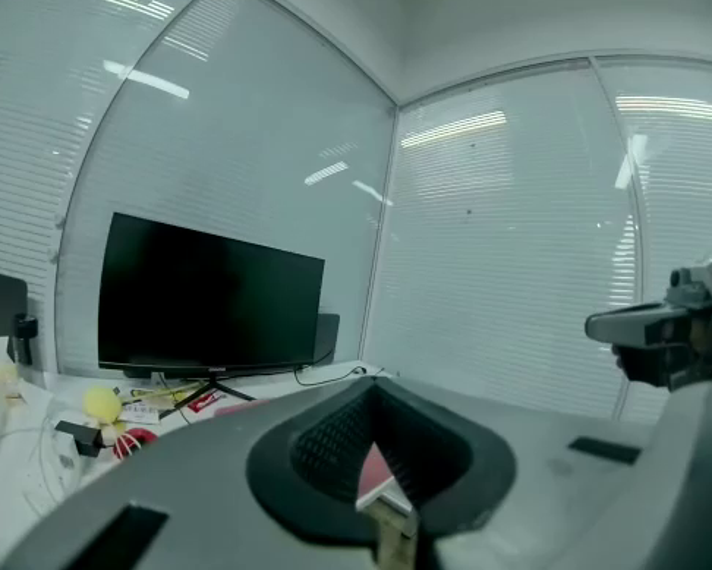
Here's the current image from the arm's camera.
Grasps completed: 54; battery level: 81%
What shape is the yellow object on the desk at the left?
Roughly round
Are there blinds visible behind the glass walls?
Yes, there are horizontal blinds behind the glass.
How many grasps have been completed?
54 grasps
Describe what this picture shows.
A wide-angle view from a gripper shows a cluttered white desk with a dark screen in the corner of a room with glass walls and blinds.
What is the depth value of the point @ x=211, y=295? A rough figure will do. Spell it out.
fifty-three centimetres
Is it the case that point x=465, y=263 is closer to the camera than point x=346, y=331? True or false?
true
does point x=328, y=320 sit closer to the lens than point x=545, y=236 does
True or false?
false
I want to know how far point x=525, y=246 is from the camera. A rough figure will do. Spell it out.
seventy centimetres
